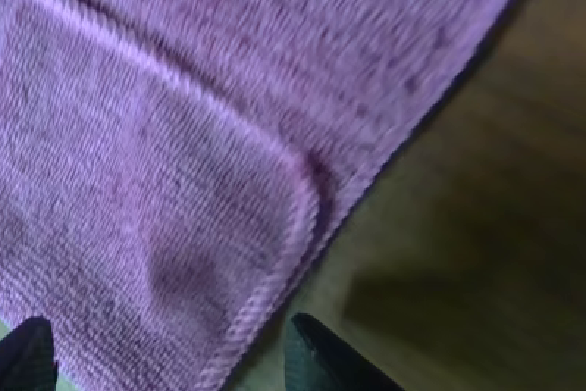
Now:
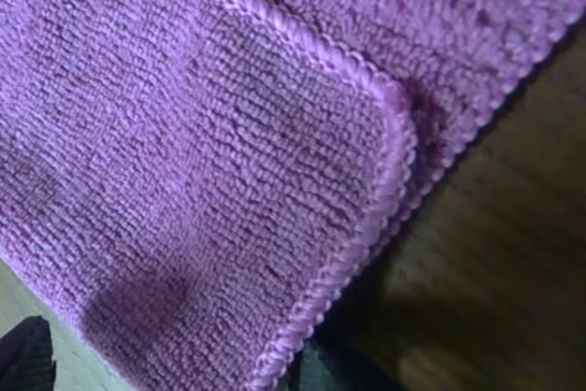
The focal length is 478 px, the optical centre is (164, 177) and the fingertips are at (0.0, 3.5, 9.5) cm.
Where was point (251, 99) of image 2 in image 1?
[191, 161]
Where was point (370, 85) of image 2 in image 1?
[283, 153]
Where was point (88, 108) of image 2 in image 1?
[52, 159]
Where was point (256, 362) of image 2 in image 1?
[199, 376]
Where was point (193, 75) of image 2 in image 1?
[143, 140]
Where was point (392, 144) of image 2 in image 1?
[301, 201]
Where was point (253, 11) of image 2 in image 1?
[191, 89]
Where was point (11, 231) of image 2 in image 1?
out of view
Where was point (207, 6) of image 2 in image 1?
[154, 82]
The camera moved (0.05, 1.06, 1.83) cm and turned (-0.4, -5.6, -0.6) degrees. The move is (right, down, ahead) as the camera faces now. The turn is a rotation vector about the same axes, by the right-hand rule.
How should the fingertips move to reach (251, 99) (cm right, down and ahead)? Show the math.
Match in image 1: (191, 161)
Lens distortion: small
Without the rotation = (191, 161) rotated by (0.4, 5.6, 0.6) degrees = (238, 158)
Disparity in y = 158 - 99 = 59 px
Pixels from centre = 158 - 177 = -19 px
Depth = (focal length * move down - pixels from centre * move ahead) / disparity = (478 * 1.06 - (-19) * 1.83) / 59 = (506.68 - (-34.77)) / 59 = 541.45 / 59 = 9.2 cm
Right of the camera = (x - centre x) * depth / focal length = (251 - 164) * 9.2 / 478 = 1.7 cm
Down from the camera = (y - centre y) * depth / focal length = (99 - 177) * 9.2 / 478 = -1.5 cm
Offset = (right, down, depth) - fingertips = (1.7, -1.5, 9.2) - (0.0, 3.5, 9.5) = (1.7, -5.0, -0.3) cm
Between the fingers? no
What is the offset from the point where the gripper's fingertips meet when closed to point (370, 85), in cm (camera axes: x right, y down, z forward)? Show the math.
Match in image 1: (283, 153)
Lens distortion: small
Without the rotation = (283, 153) rotated by (0.4, 5.6, 0.6) degrees = (334, 150)
Disparity in y = 150 - 85 = 65 px
Pixels from centre = 150 - 177 = -27 px
Depth = (focal length * move down - pixels from centre * move ahead) / disparity = (478 * 1.06 - (-27) * 1.83) / 65 = (506.68 - (-49.41)) / 65 = 556.09 / 65 = 8.6 cm
Right of the camera = (x - centre x) * depth / focal length = (370 - 164) * 8.6 / 478 = 3.7 cm
Down from the camera = (y - centre y) * depth / focal length = (85 - 177) * 8.6 / 478 = -1.7 cm
Offset = (right, down, depth) - fingertips = (3.7, -1.7, 8.6) - (0.0, 3.5, 9.5) = (3.7, -5.2, -0.9) cm
Between the fingers? no
